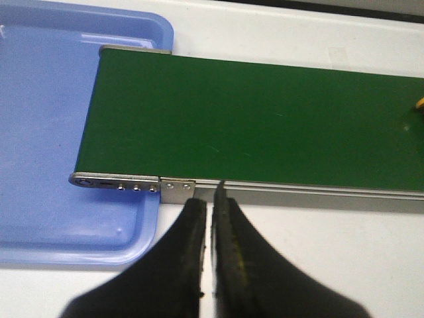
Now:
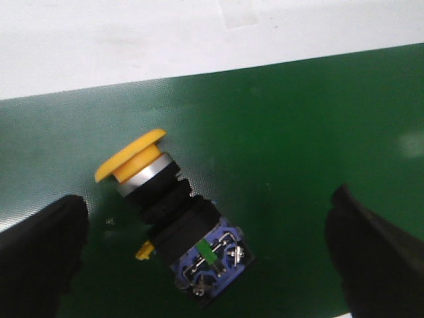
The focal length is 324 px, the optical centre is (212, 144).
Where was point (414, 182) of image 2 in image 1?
out of view
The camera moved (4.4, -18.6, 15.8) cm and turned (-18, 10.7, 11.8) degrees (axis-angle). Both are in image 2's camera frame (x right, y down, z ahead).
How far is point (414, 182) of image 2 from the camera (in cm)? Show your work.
In image 1: out of view, so can't triangulate
Depth by eye ~ 21.6 cm
